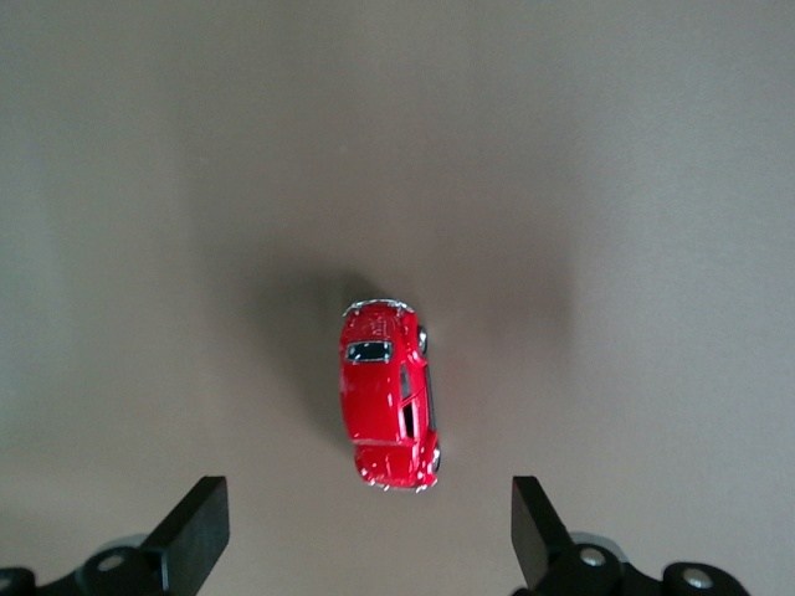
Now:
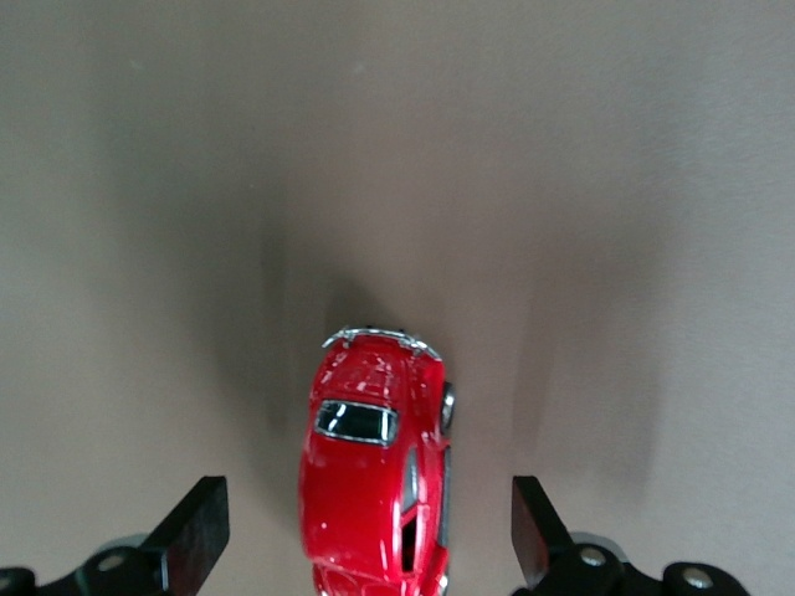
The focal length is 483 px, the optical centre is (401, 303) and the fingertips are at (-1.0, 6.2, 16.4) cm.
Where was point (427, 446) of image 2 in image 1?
[412, 362]
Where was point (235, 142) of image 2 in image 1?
[273, 201]
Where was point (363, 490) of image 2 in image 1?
[378, 388]
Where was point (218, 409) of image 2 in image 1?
[275, 370]
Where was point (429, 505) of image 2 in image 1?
[418, 398]
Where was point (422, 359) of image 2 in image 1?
[404, 312]
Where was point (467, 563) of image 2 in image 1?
[451, 440]
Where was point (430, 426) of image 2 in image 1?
[412, 350]
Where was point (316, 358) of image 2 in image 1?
[339, 323]
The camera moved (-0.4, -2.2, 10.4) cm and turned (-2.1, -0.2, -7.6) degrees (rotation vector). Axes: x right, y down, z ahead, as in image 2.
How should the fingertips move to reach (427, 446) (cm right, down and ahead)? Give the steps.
Same point in image 1: (412, 362)
Lens distortion: small
With the camera's turn undone = (412, 362) rotated by (2.1, 0.2, 7.6) degrees = (407, 345)
Shift in y = 345 - 446 = -101 px
Pixels from centre = 345 - 303 = 42 px
Depth = (focal length × move down - pixels from centre × move ahead) / shift = (483 × (-2.2) - 42 × 10.4) / (-101) = (-1062.6 - 436.8) / (-101) = -1499.4 / (-101) = 14.8 cm
Right of the camera = (x - centre x) × depth / focal length = (427 - 401) × 14.8 / 483 = 0.8 cm
Down from the camera = (y - centre y) × depth / focal length = (446 - 303) × 14.8 / 483 = 4.4 cm
Offset = (right, down, depth) - fingertips = (0.8, 4.4, 14.8) - (-1.0, 6.2, 16.4) = (1.8, -1.8, -1.6) cm
Would closing now pinch that exact spot? no
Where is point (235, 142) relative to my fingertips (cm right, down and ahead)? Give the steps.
Same point in image 1: (273, 201)
Lens distortion: small
With the camera's turn undone = (273, 201) rotated by (2.1, 0.2, 7.6) degrees = (290, 166)
Shift in x = 290 - 235 = 55 px
Pixels from centre = 290 - 401 = -111 px
Depth = (focal length × move right - pixels from centre × move ahead) / shift = (483 × (-0.4) - (-111) × 10.4) / 55 = (-193.2 - (-1154.4)) / 55 = 961.2 / 55 = 17.5 cm
Right of the camera = (x - centre x) × depth / focal length = (235 - 401) × 17.5 / 483 = -6.0 cm
Down from the camera = (y - centre y) × depth / focal length = (142 - 303) × 17.5 / 483 = -5.8 cm
Offset = (right, down, depth) - fingertips = (-6.0, -5.8, 17.5) - (-1.0, 6.2, 16.4) = (-5.0, -12.0, 1.1) cm
Would closing now pinch that exact spot? no
